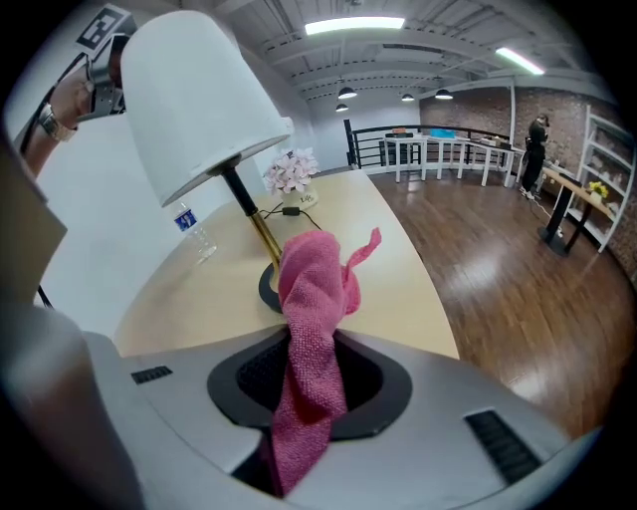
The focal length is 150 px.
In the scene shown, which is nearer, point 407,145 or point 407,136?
point 407,136

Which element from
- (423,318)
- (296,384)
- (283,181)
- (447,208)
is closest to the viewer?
(296,384)

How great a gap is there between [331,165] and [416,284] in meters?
4.989

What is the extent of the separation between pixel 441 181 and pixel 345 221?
2.948 meters

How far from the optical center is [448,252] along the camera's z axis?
3.458ft

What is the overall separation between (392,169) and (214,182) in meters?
3.355

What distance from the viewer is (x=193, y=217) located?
1.248 feet

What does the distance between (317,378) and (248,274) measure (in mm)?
302

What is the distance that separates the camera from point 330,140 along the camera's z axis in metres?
4.050

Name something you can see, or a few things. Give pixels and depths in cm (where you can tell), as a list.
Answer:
- clear bottle (195, 232)
- cloth (313, 290): 9.4 cm
- shade (199, 91)

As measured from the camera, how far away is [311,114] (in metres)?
3.699

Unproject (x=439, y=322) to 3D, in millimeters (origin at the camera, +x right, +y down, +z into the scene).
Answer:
(169, 95, 157)

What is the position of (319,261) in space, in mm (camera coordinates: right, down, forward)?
(4, 6, 98)

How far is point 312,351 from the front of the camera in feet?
0.245

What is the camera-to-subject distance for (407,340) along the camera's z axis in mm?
156

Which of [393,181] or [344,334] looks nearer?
[344,334]

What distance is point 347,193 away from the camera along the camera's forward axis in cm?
53.0

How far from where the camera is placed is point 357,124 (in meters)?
3.892
